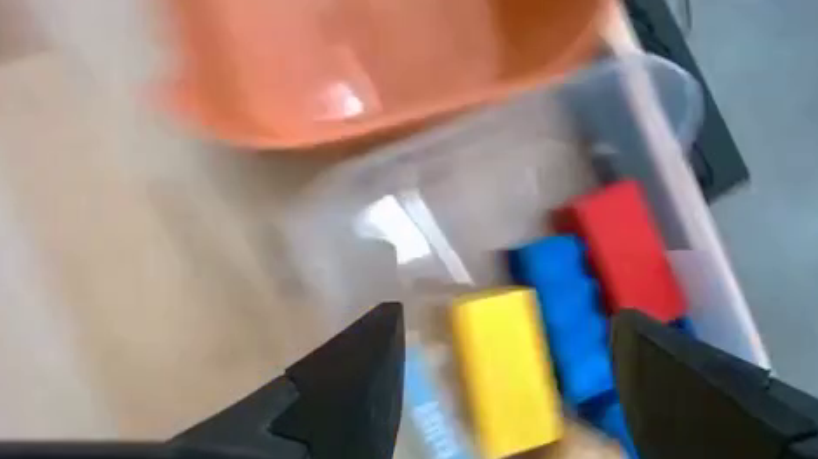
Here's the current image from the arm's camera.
**Question:** If you measured the yellow block at x=503, y=372 with a tape, what would you get along its longest side? Give it in millimeters. Roughly is fine.
**Answer:** 62mm.

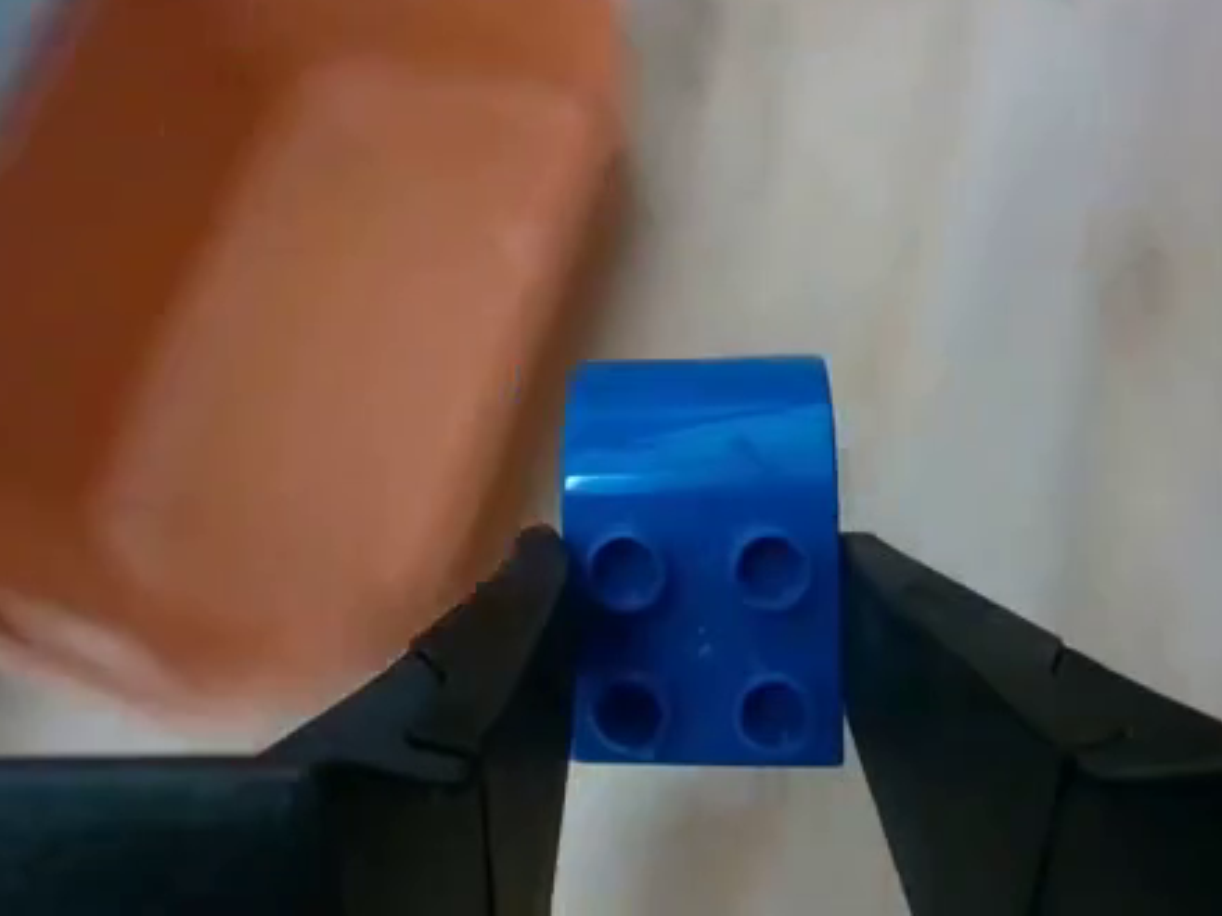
**Question:** If you measured the small blue block at x=700, y=597 with a tape, what would you get along its longest side? Give it in millimeters. Roughly is fine.
**Answer:** 46mm.

